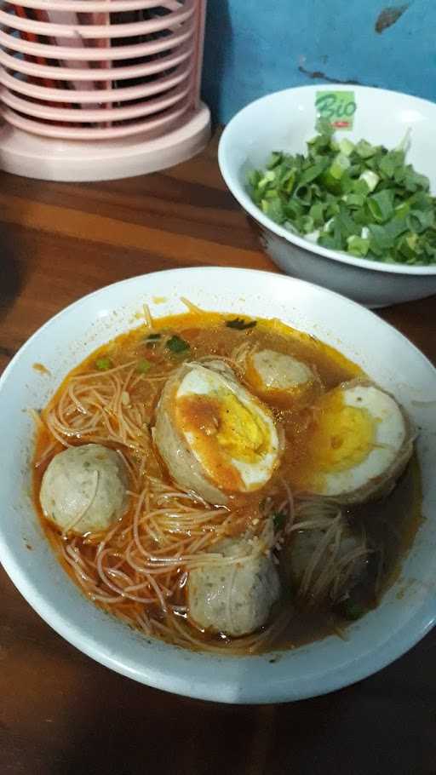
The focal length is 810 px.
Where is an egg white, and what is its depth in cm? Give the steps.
Pixel: (216, 389)
Opposite edges: (196, 364), (269, 479)
Apparent size = √((269 - 196)² + (479 - 364)²) = 136 px
Physical size ≈ 5.4 cm
Depth = focal length × physical size / apparent size = 810 × 5.4 / 136 = 32.2 cm
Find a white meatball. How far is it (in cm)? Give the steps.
Pixel: (233, 590)
Opposite edges: (203, 628), (263, 553)
Apparent size = √((263 - 203)² + (628 - 553)²) = 96 px
Physical size ≈ 3.3 cm
Depth = focal length × physical size / apparent size = 810 × 3.3 / 96 = 27.8 cm
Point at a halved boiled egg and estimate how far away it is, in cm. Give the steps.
Pixel: (215, 432)
Opposite edges: (179, 369), (249, 491)
Apparent size = √((249 - 179)² + (491 - 369)²) = 141 px
Physical size ≈ 5.4 cm
Depth = focal length × physical size / apparent size = 810 × 5.4 / 141 = 31.0 cm
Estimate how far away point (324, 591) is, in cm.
28.1
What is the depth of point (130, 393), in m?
0.34
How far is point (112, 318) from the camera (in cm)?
34.6
